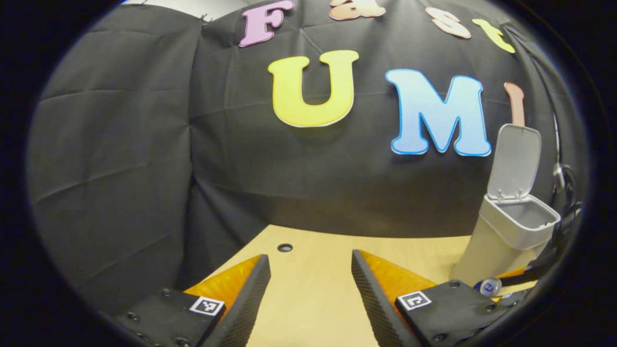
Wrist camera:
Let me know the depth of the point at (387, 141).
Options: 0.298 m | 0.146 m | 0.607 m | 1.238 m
0.607 m

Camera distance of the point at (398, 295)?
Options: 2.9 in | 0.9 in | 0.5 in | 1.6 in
2.9 in

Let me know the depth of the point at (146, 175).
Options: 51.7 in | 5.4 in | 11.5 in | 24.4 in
24.4 in

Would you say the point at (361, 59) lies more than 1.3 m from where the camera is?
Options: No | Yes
No

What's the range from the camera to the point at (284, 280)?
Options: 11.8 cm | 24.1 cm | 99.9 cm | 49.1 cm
49.1 cm

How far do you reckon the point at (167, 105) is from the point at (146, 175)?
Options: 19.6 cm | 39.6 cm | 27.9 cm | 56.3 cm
39.6 cm

